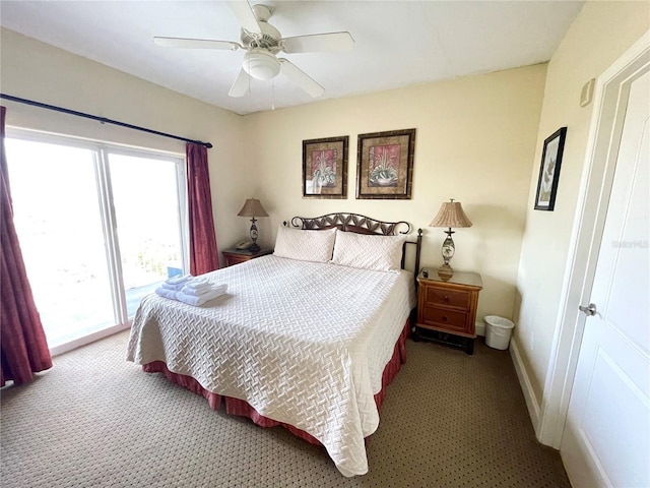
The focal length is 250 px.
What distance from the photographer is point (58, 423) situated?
5.39 ft

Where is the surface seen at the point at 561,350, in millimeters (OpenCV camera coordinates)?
(1324, 595, 1420)

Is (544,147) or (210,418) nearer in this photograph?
(210,418)

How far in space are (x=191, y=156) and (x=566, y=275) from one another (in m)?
3.59

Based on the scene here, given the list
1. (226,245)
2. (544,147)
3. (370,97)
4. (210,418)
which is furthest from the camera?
(226,245)

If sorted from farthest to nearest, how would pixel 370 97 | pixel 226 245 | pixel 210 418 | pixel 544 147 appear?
pixel 226 245
pixel 370 97
pixel 544 147
pixel 210 418

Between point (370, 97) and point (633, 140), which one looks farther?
point (370, 97)

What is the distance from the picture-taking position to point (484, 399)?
1.87 meters

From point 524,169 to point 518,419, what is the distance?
2085mm

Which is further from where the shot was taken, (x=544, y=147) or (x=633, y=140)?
(x=544, y=147)

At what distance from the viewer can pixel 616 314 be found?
3.67 feet

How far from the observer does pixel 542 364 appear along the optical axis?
65.1 inches

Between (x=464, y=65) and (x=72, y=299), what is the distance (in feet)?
14.3

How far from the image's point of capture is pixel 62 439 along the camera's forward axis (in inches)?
60.6

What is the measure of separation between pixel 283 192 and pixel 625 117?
312 centimetres

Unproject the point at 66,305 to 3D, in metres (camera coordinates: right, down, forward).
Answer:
(-2.53, 0.60, 2.48)

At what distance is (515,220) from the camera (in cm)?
248

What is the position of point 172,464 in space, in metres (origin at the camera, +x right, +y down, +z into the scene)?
(-0.85, 1.22, 1.40)

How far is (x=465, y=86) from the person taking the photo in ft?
8.21

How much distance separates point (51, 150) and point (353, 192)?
291 cm

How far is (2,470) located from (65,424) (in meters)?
0.29

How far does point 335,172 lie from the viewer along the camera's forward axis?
3.19 metres

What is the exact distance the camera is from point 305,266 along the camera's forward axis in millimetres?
2824
